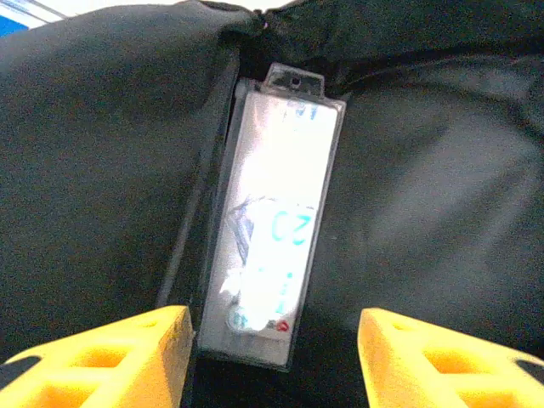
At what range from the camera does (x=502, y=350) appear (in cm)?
6.8

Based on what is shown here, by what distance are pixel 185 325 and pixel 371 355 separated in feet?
0.16

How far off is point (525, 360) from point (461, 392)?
1.8cm

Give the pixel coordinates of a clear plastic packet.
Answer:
(276, 229)

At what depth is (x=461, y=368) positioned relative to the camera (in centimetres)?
7.1

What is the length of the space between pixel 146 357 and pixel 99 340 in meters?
0.01

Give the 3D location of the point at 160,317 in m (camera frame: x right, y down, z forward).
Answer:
(-0.027, 0.028, 0.083)

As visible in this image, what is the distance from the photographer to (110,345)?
72mm

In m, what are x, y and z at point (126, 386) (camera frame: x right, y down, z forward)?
(-0.025, 0.031, 0.057)

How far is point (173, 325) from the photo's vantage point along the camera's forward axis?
0.262ft

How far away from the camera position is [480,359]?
0.214 ft

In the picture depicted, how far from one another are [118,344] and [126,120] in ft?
0.37

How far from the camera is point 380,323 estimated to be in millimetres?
79

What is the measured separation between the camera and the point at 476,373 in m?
0.07

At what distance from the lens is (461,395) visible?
2.28 inches
